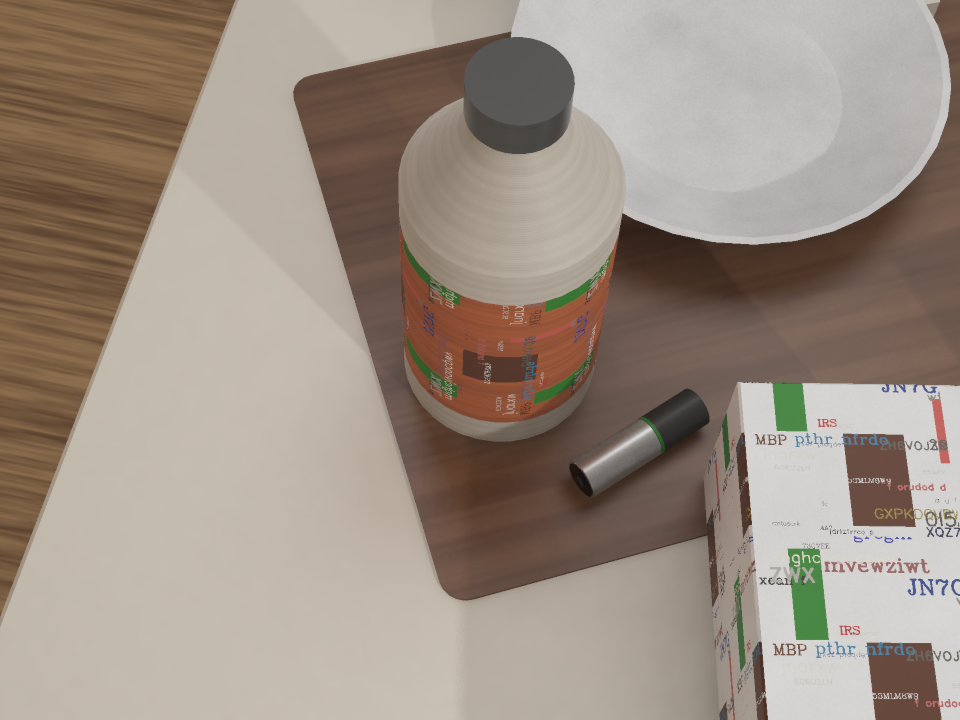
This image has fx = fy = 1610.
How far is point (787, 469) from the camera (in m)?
0.474
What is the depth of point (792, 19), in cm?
64.3
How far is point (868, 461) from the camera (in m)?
0.476
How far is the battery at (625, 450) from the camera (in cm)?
55.8
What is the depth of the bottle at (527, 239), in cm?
48.2
